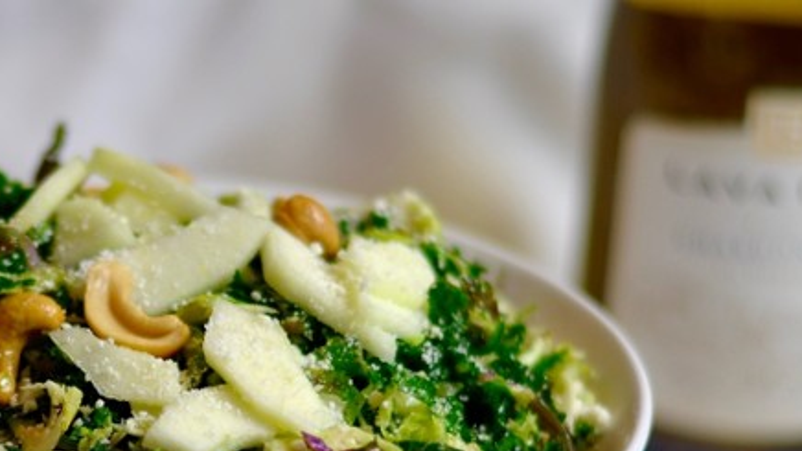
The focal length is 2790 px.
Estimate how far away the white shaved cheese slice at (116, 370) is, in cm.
60.4
